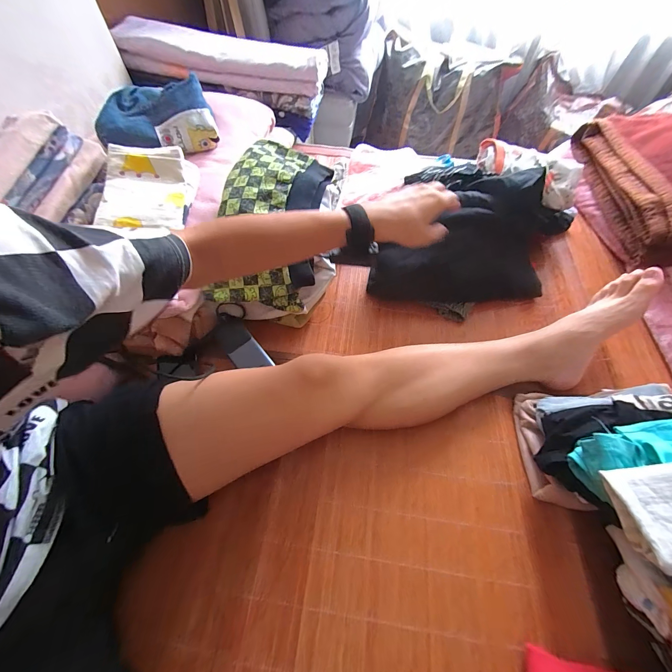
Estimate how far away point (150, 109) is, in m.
0.571
